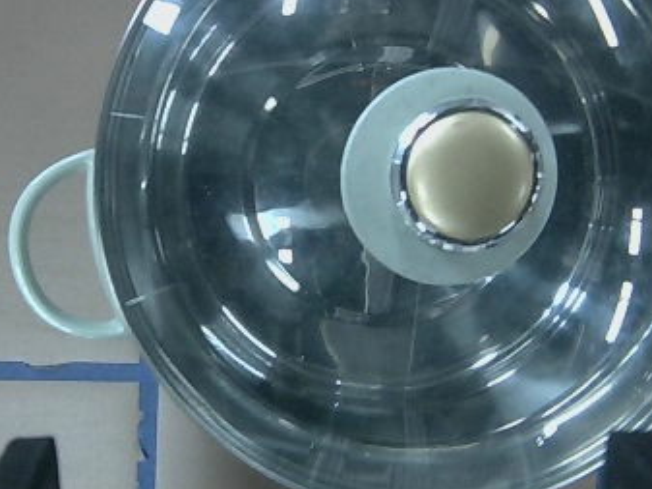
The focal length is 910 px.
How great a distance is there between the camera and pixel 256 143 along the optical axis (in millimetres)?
365

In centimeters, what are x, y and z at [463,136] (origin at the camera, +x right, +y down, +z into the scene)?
(3.9, -3.1, 26.4)

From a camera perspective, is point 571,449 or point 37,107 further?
point 37,107

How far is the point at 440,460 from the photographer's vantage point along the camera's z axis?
0.336 meters

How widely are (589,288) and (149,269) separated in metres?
0.179

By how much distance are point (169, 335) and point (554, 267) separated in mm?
170

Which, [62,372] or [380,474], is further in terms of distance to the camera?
[62,372]

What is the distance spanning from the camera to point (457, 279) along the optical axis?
29.0 centimetres

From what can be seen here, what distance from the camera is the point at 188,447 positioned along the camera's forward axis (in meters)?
0.458

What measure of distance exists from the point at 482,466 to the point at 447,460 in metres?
0.013

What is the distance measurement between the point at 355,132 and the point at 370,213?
0.027 m

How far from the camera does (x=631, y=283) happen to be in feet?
1.180

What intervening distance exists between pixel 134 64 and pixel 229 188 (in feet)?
0.234

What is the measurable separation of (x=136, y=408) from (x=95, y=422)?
22 mm

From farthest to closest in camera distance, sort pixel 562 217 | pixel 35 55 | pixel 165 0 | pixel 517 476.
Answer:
pixel 35 55
pixel 562 217
pixel 517 476
pixel 165 0

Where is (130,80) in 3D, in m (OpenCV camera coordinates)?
(-0.068, -0.057, 0.310)

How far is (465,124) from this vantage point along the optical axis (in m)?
0.264

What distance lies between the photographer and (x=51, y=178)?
1.053 feet

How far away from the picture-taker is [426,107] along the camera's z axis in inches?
10.78

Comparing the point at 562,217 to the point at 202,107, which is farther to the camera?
the point at 562,217

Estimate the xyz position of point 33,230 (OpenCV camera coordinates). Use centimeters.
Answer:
(-14.6, -0.7, 44.3)

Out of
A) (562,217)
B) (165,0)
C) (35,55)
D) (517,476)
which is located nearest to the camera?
(165,0)

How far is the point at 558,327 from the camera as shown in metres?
0.376
